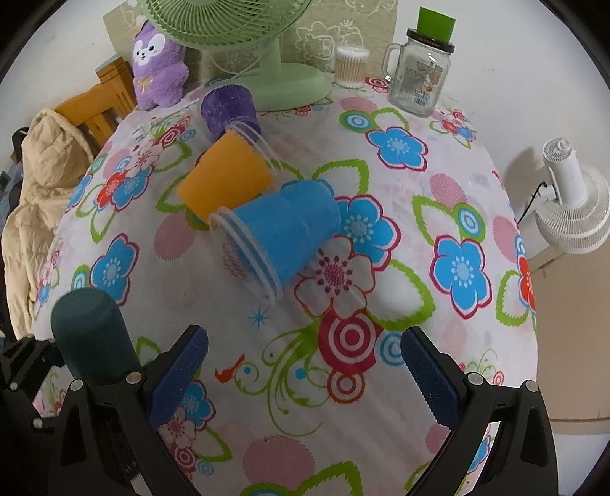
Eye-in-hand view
Query: Quick one: depth of the spot at (406, 397)?
Result: 0.155 metres
Query: Say whether the blue cup at (284, 237) is located less than 0.2 metres from the camera that shot this. Yes or no?
Result: yes
Query: How far away does the orange cup at (225, 179) sit from the point where this was shot?
Result: 0.175 metres
Query: How far is the purple cup at (229, 109) located from the spot at (406, 397)?
Result: 0.334 metres
Query: The spot at (164, 200) is how far from the camera?
Result: 0.236 metres
